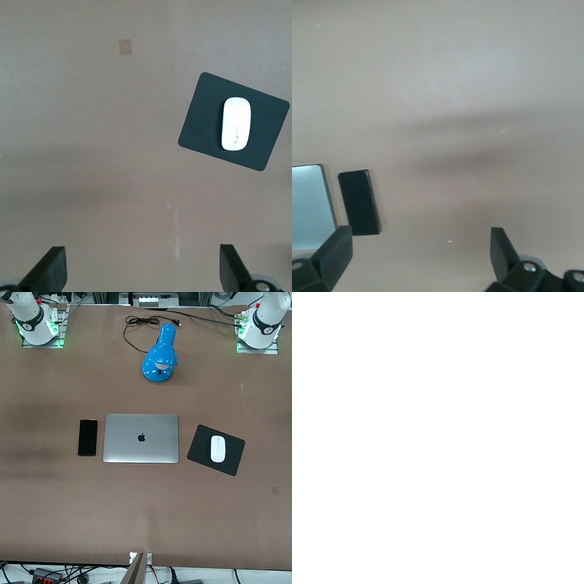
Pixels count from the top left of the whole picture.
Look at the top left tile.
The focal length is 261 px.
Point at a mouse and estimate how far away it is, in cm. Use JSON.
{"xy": [237, 124], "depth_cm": 55.0}
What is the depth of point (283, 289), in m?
0.651
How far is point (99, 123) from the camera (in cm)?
54.9
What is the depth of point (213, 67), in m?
0.540
